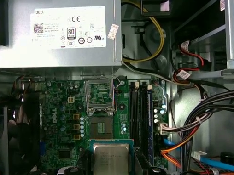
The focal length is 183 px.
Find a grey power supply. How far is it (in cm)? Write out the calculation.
Pixel: (59, 28)
Opposite edges: (8, 34), (120, 31)
Span in pixels = √((120 − 8)² + (34 − 31)²) = 112 px
Real span ≈ 11.6 cm
Distance from the camera = focal length × real span / span in pixels = 183 × 11.6 / 112 = 19.0 cm
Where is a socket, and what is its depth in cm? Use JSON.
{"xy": [101, 126], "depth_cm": 32.6}
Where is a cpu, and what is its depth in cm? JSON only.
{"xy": [111, 161], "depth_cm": 14.9}
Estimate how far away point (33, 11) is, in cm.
18.8
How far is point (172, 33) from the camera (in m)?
0.33
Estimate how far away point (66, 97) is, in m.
0.33
